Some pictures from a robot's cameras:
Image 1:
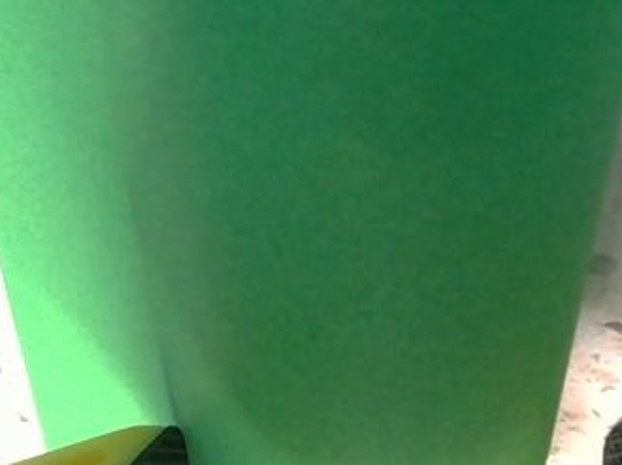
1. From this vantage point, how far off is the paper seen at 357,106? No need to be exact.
7 cm
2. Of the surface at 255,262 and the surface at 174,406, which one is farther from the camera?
the surface at 174,406
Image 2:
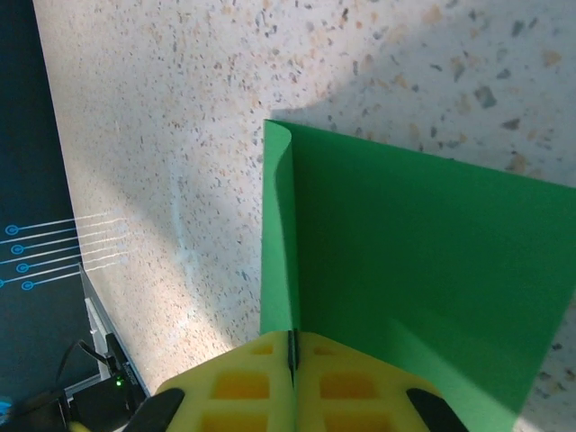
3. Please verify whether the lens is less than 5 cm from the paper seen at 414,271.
no
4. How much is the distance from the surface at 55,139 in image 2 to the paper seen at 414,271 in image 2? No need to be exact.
64 cm
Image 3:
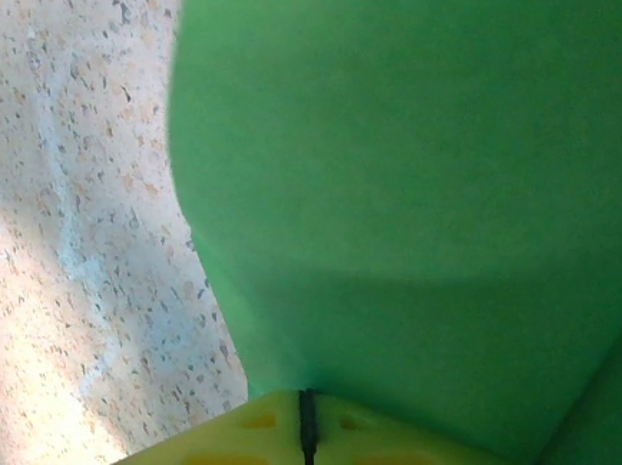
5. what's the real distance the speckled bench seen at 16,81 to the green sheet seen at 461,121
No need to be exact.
13 cm
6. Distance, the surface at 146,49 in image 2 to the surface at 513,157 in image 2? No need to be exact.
20 cm
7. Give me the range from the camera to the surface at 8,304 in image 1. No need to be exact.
12 cm
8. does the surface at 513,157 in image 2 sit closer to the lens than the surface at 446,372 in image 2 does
yes
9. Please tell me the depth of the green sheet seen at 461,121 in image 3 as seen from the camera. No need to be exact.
6 cm
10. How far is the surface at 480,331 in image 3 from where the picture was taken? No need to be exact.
7 cm
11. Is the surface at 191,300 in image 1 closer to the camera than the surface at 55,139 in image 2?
yes
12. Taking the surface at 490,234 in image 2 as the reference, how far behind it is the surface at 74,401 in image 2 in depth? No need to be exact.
34 cm
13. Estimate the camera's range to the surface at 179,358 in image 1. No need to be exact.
10 cm
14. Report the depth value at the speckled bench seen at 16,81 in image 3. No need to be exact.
14 cm
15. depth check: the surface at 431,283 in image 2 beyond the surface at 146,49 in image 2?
no
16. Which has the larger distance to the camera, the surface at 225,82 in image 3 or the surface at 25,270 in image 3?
the surface at 25,270 in image 3
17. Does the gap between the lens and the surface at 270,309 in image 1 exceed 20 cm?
no
